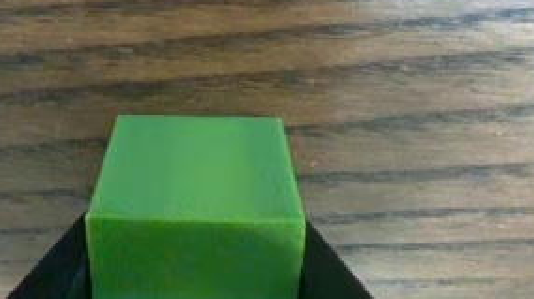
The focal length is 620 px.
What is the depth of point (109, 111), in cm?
9.8
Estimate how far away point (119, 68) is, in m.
0.095
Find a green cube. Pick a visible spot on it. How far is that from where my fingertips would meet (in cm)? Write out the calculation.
Where the fingertips would meet: at (192, 250), depth ~ 9.9 cm
Green cube: at (196, 224), depth ~ 7.1 cm
Ahead = object depth - fingertip depth = 7.1 - 9.9 = -2.8 cm
Right of the fingertips ~ 0.0 cm
Down from the fingertips ~ -1.2 cm
Straight-line distance = sqrt(ahead**2 + right**2 + down**2) = sqrt((-2.8)**2 + 0.0**2 + (-1.2)**2) = 3.0 cm
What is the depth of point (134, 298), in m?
0.076
